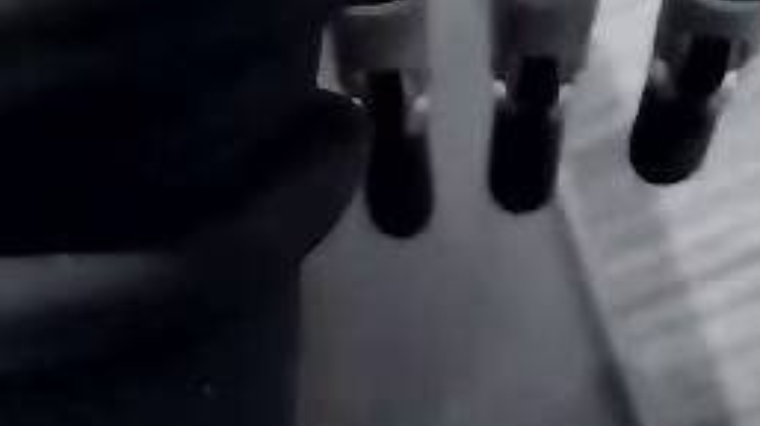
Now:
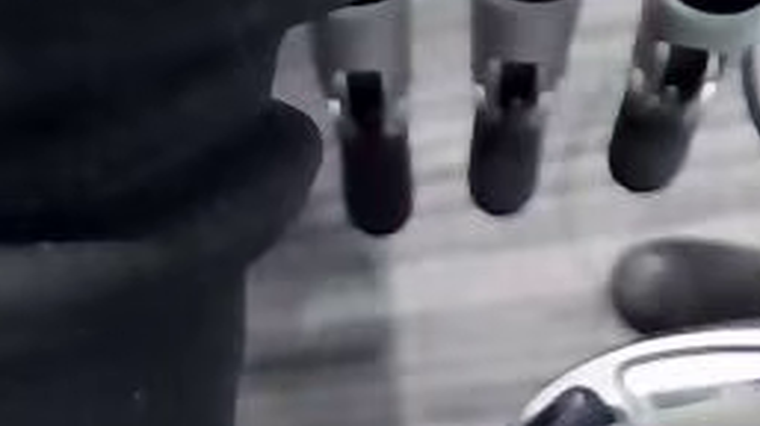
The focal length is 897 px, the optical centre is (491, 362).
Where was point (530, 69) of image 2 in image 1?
on the gripper
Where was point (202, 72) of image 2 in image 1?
on the gripper
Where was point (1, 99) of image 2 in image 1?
on the gripper
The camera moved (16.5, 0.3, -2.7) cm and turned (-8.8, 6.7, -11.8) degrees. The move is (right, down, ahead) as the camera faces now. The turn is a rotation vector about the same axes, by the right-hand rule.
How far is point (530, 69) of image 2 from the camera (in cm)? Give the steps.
Match in image 1: it moves with the camera, so can't triangulate
Depth ~ 14.5 cm
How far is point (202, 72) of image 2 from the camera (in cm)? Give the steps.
Match in image 1: it moves with the camera, so can't triangulate
Depth ~ 5.5 cm
